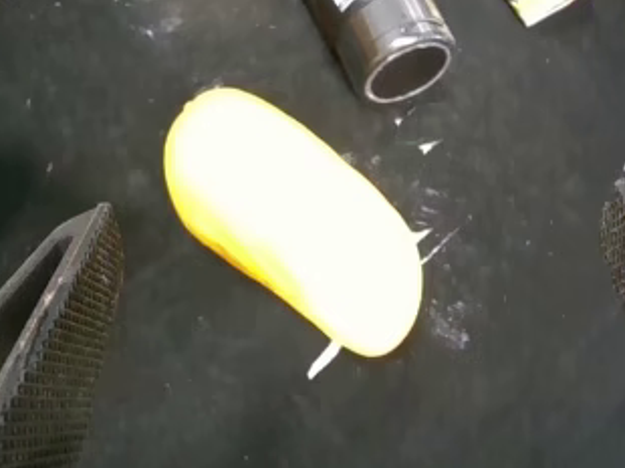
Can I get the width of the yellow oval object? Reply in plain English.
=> I'd put it at 6 cm.
